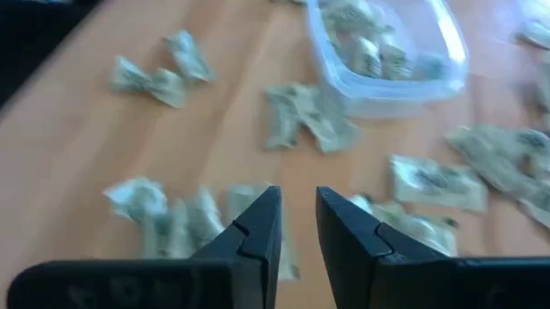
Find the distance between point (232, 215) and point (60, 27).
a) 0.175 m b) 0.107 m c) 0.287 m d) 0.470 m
d
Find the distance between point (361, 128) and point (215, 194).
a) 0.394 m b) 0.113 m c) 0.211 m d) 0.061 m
b
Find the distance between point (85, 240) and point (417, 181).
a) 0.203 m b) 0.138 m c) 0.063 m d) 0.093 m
a
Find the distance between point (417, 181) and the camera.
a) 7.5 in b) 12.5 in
a
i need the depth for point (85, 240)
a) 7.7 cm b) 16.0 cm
b
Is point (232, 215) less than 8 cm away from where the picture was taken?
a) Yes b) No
b
